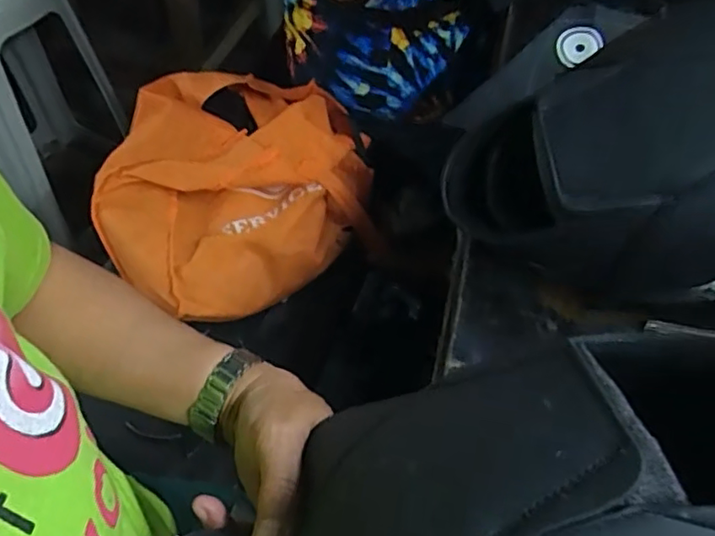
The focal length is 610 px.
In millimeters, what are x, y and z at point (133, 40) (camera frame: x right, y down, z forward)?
(-711, -724, 1898)

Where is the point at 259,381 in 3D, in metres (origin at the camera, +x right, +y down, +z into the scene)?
(-0.057, 0.065, 0.348)

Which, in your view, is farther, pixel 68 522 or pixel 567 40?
pixel 567 40

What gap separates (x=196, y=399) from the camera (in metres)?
0.355

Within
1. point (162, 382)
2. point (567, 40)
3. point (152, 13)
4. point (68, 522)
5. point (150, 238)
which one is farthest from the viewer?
point (152, 13)

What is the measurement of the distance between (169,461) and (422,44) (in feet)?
1.740

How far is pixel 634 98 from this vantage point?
0.353 metres

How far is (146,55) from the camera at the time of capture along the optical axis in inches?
75.34

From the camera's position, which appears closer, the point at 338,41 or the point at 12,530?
the point at 12,530

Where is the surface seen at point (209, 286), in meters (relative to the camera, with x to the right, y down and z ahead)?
(-0.154, 0.019, 0.625)

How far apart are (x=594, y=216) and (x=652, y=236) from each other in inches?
1.32

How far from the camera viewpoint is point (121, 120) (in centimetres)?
129.5

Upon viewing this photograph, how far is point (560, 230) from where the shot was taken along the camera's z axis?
1.210 feet

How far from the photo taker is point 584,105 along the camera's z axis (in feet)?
1.188

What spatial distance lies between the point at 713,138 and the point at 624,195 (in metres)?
0.052

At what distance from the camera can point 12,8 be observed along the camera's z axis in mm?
1043

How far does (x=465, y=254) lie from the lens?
420 millimetres

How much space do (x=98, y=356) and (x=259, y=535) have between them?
157 millimetres

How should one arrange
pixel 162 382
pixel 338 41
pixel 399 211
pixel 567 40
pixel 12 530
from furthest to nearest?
pixel 399 211 > pixel 338 41 > pixel 567 40 > pixel 162 382 > pixel 12 530

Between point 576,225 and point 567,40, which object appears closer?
point 576,225

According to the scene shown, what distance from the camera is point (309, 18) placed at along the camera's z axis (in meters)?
0.742

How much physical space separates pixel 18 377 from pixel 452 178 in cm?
29.5

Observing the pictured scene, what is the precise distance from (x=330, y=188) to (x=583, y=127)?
349mm
